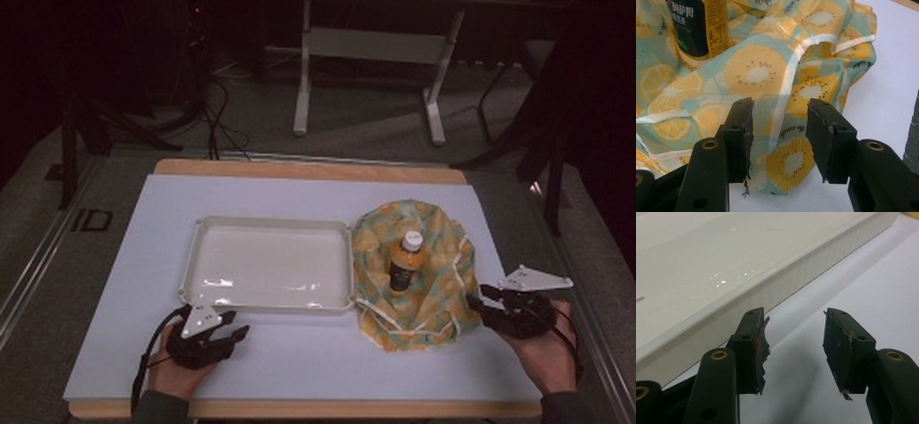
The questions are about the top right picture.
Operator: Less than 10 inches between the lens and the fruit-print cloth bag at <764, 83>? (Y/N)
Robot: Y
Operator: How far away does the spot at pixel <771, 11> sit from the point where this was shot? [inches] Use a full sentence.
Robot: By my estimate, the spot at pixel <771, 11> is 6.8 inches from the camera.
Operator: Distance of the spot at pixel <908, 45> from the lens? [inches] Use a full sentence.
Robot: The spot at pixel <908, 45> appears at a camera distance of 12.0 inches.
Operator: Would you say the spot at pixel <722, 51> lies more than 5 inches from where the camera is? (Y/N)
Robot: Y
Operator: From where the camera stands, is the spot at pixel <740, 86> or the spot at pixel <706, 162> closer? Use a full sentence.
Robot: Comparing the spot at pixel <740, 86> and the spot at pixel <706, 162>, the smaller distance from the camera belongs to the spot at pixel <706, 162>.
